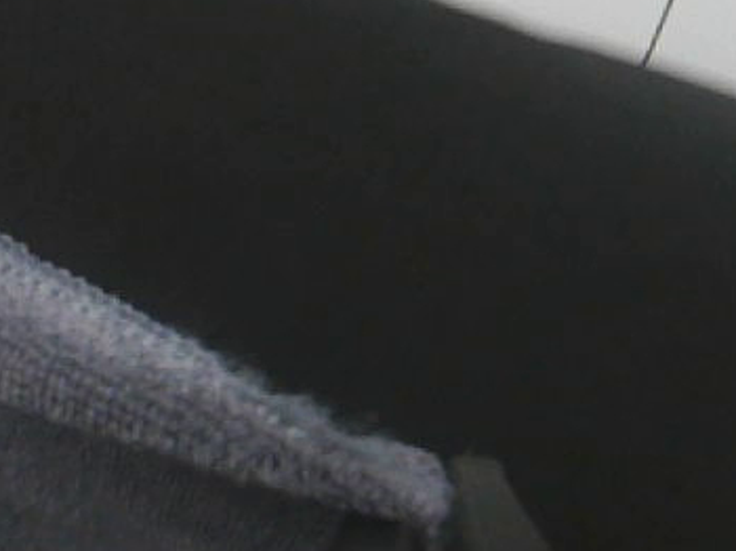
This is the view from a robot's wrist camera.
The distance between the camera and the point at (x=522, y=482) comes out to 50.6 cm.
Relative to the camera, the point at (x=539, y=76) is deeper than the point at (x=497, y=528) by 64.4 cm.
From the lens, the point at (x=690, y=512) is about 51.2 cm away.
